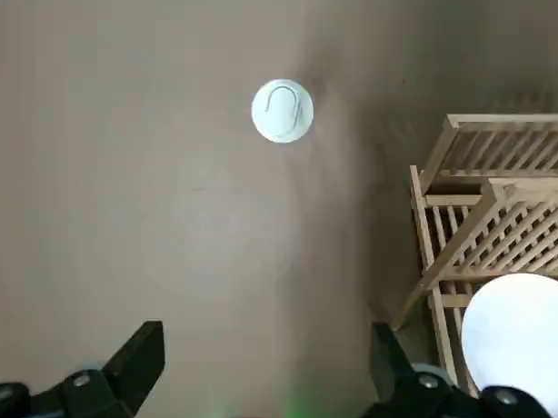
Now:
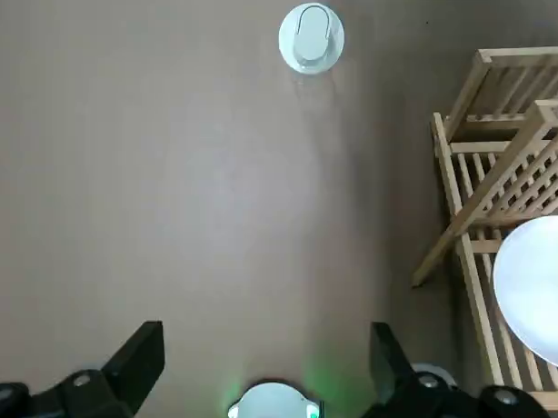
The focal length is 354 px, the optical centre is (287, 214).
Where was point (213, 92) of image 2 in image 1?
[198, 140]
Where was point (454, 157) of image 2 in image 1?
[429, 209]
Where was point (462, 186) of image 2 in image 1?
[436, 238]
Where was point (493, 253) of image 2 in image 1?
[463, 308]
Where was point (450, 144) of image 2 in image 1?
[425, 196]
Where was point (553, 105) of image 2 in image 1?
[505, 184]
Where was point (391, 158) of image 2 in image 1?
[370, 207]
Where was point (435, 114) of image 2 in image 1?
[412, 167]
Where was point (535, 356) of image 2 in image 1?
hidden
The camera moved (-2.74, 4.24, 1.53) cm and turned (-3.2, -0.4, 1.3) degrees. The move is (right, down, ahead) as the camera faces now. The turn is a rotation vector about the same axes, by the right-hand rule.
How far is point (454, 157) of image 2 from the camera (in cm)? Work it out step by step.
Match in image 1: (429, 209)
Lens distortion: small
Corrected for the turn = (429, 209) rotated by (3.2, 0.4, -1.3) degrees = (432, 186)
Disparity in y = 186 − 157 = 29 px
Pixels from centre = 186 − 214 = -28 px
Depth = (focal length × move down − pixels from centre × move ahead) / disparity = (354 × 4.24 − (-28) × 1.53) / 29 = (1500.96 − (-42.84)) / 29 = 1543.8 / 29 = 53.2 cm
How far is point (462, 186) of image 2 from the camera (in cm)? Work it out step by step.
Match in image 1: (436, 238)
Lens distortion: small
Corrected for the turn = (436, 238) rotated by (3.2, 0.4, -1.3) degrees = (439, 215)
Disparity in y = 215 − 186 = 29 px
Pixels from centre = 215 − 214 = 1 px
Depth = (focal length × move down − pixels from centre × move ahead) / disparity = (354 × 4.24 − 1 × 1.53) / 29 = (1500.96 − 1.53) / 29 = 1499.43 / 29 = 51.7 cm
